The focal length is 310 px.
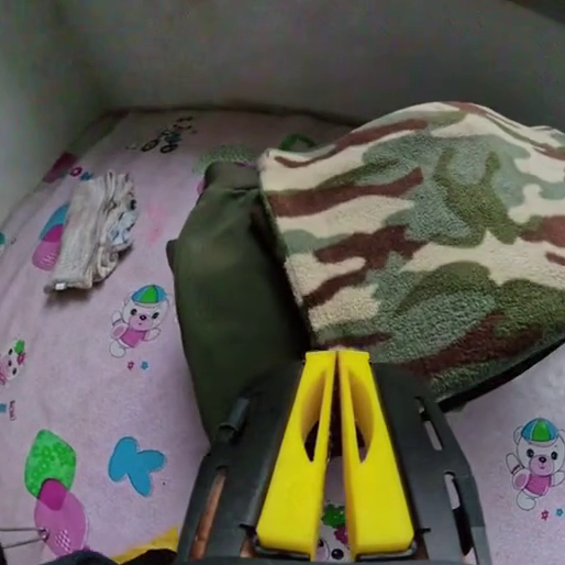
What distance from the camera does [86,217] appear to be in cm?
70.5

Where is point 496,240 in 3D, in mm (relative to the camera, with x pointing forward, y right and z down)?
(227, 178, -46)

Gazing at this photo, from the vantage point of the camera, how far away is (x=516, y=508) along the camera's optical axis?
301 millimetres

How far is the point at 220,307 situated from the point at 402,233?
172 millimetres

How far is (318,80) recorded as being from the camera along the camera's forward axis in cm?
73.9

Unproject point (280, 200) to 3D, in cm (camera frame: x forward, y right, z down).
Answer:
(30.2, -0.3, -8.0)

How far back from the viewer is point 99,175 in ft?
2.86

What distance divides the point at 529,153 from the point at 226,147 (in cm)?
72.6

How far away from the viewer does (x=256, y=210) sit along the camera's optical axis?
312 millimetres

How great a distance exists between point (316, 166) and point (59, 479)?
2.182 feet

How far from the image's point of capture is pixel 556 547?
23.7cm

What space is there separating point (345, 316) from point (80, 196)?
2.755 feet

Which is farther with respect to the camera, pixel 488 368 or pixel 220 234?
pixel 220 234

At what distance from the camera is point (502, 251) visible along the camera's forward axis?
21.9cm

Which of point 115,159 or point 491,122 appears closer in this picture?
point 491,122

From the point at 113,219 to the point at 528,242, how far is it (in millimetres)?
796

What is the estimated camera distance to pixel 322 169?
0.32 m

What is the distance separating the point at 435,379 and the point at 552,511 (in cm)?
45.3

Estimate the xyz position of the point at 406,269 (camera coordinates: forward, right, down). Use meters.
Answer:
(0.233, 0.096, -0.013)

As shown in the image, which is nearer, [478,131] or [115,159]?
[478,131]

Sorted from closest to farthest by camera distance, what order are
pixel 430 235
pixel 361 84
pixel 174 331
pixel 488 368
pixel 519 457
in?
pixel 488 368
pixel 430 235
pixel 519 457
pixel 174 331
pixel 361 84

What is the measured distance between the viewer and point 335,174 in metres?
0.31

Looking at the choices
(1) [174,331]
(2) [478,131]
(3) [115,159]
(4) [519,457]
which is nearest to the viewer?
(2) [478,131]
